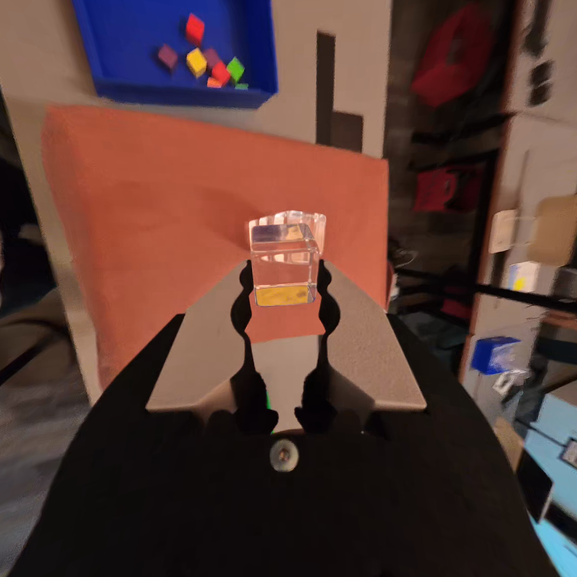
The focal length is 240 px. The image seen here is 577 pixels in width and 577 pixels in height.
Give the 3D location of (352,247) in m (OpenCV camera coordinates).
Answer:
(0.093, -0.060, 0.350)

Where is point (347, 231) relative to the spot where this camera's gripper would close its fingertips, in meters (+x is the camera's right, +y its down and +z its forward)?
(0.084, -0.066, 0.192)

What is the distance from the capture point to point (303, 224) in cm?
15.1

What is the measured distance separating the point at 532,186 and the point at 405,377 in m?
1.998

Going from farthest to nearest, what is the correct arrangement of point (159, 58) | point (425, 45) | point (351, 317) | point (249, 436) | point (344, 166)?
point (425, 45), point (159, 58), point (344, 166), point (351, 317), point (249, 436)

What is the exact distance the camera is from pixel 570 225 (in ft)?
3.727

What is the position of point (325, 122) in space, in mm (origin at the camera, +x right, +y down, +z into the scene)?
(89, -398, 581)

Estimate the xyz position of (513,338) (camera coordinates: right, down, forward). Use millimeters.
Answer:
(1489, 333, 1603)

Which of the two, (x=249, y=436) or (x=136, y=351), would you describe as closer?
(x=249, y=436)

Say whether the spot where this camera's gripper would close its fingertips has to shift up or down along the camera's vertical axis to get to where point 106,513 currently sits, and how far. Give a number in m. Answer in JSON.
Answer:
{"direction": "down", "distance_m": 0.054}

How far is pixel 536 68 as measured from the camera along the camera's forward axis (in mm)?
1209

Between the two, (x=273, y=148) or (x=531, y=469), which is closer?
(x=273, y=148)

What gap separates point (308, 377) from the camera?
21.71 inches

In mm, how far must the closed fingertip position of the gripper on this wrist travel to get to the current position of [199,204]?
174

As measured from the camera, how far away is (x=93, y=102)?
16.70 inches

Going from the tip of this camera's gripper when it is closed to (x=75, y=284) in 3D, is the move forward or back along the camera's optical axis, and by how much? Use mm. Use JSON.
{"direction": "forward", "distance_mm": 323}

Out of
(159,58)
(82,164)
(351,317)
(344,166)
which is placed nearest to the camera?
(351,317)

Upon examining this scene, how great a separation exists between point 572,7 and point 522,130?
653 millimetres

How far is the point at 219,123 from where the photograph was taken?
50.2 centimetres

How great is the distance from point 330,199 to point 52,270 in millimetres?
812

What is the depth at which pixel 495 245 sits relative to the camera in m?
1.383

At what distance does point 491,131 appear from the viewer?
2.140 metres

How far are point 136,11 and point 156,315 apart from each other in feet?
1.775

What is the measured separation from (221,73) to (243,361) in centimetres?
58.8

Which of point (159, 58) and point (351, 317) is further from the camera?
point (159, 58)

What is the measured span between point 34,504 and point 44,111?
2326 mm

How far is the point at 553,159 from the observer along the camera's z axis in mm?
1401
